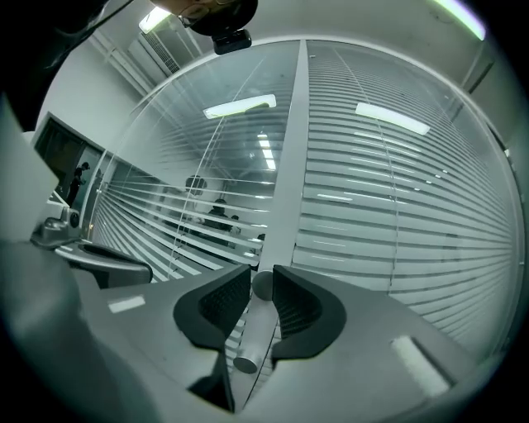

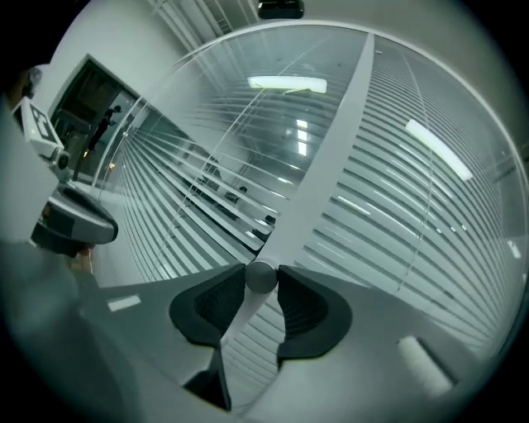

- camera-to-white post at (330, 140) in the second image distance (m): 0.13
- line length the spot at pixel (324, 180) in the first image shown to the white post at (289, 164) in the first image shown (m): 0.05
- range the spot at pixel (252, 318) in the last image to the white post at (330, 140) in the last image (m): 0.23
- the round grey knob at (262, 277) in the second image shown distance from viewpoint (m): 0.11
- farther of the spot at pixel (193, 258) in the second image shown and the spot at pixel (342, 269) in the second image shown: spot at pixel (193, 258) in the second image shown
